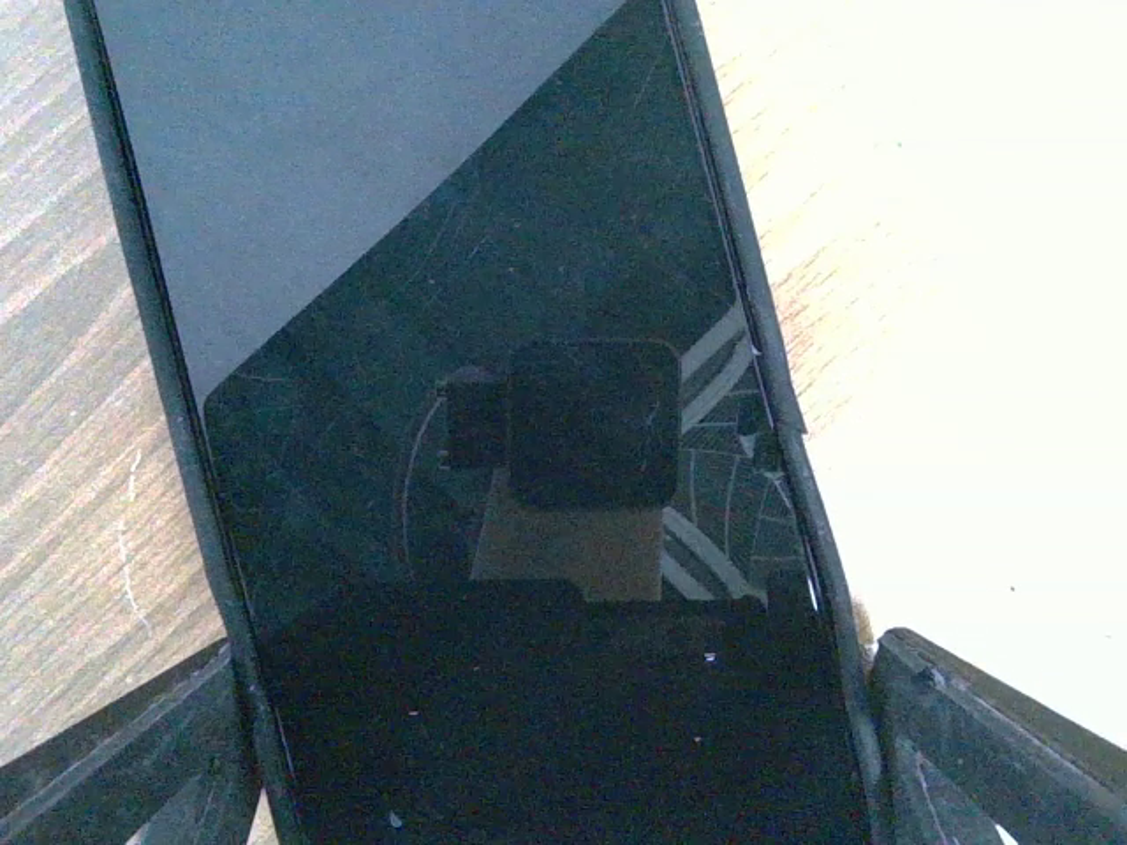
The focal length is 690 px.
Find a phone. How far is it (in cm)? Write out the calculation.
Position in the image: (393, 194)
Opposite edges: (210, 481), (781, 350)
Size in pixels = sqrt((781 - 210)^2 + (481 - 350)^2) = 586 px
Actual size: about 7.9 cm
Distance from the camera = focal length * actual size / size in pixels = 690 * 7.9 / 586 = 9.3 cm
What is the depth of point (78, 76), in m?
0.09
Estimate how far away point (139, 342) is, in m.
0.10
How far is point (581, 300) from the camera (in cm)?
9.2
